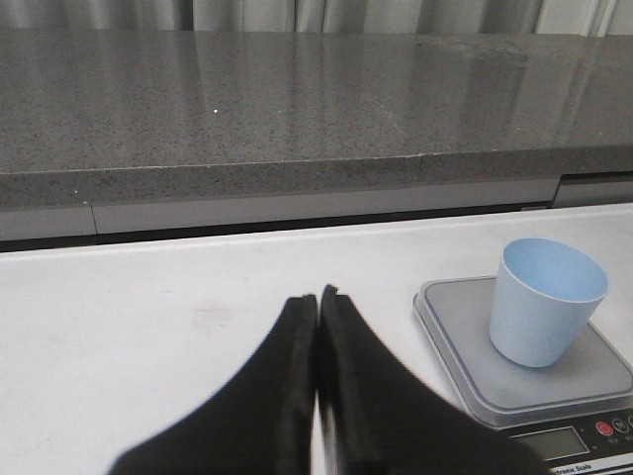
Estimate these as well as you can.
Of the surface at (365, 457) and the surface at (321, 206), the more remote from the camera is the surface at (321, 206).
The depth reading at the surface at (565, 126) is 67.4 cm.
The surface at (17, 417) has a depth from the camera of 36.9 cm.
